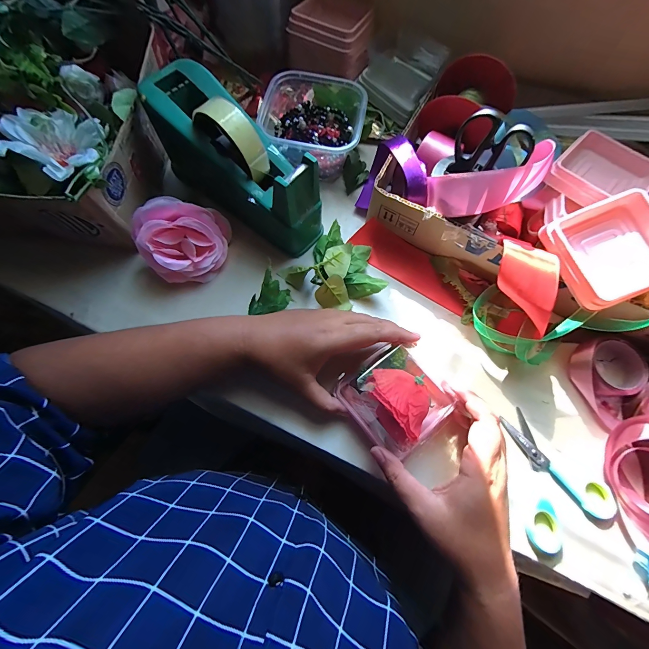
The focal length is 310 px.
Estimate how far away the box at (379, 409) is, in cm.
28.4
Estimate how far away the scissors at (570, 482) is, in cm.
28.9
